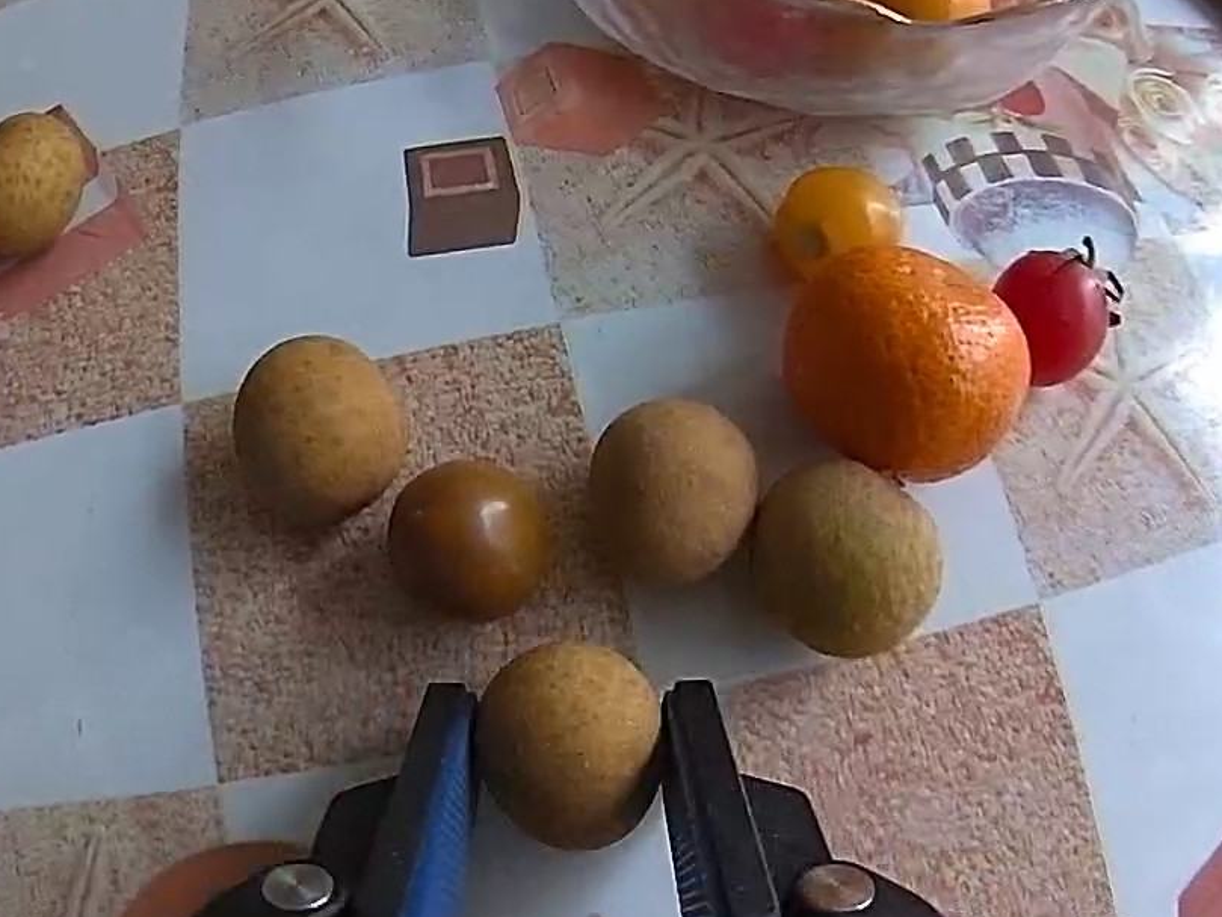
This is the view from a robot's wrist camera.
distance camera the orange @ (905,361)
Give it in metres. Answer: 0.118 m
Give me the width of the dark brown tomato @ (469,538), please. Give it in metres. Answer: 0.022 m
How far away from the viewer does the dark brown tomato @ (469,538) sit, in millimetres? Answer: 121 mm
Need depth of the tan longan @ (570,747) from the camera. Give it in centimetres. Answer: 10.6 cm
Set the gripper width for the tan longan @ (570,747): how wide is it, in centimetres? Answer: 2.2 cm
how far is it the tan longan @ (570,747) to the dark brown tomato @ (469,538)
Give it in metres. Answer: 0.031 m
